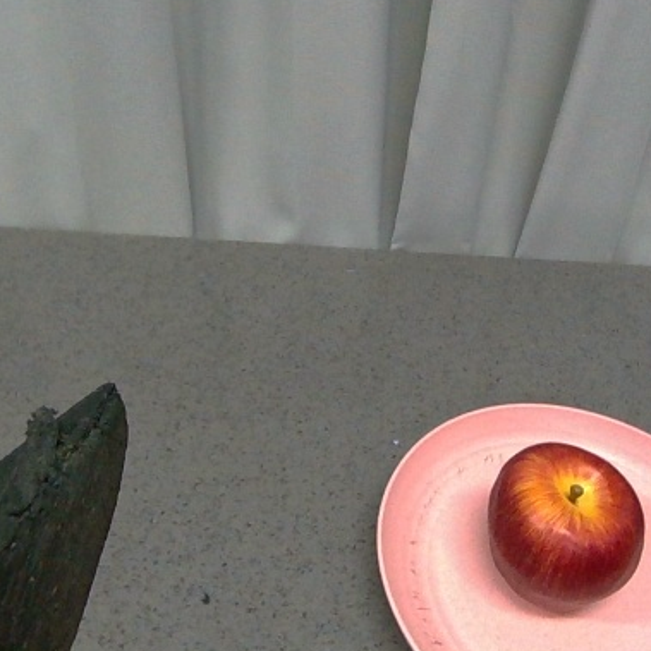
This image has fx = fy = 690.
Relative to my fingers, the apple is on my right.
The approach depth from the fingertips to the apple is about 15.3 cm.
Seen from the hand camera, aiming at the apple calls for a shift down.
